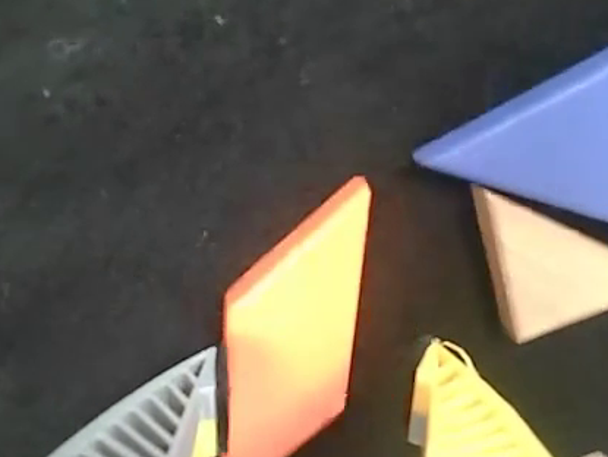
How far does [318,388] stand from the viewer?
5.46 inches

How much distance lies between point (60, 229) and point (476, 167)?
0.08m

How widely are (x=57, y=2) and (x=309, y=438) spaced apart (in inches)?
3.94

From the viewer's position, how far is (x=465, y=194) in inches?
5.25

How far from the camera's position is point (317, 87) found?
0.395 ft

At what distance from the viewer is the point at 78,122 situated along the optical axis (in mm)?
114

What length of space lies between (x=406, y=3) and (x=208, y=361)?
0.232 ft

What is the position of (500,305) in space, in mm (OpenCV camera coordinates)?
(41, 16, 143)

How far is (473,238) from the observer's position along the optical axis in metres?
0.14

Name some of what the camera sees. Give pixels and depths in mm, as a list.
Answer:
- blue triangle (597,144): 128 mm
- orange parallelogram (296,337): 131 mm
- tan triangle (553,270): 135 mm

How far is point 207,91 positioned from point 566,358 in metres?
0.10

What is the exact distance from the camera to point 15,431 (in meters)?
0.13

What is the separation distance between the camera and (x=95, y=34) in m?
0.11

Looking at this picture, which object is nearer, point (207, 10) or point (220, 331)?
point (207, 10)

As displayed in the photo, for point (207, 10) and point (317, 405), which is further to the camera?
point (317, 405)

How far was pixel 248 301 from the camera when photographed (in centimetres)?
12.4

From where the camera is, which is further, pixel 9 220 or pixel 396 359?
pixel 396 359

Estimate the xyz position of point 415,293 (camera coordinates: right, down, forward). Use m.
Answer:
(0.023, 0.013, 0.139)
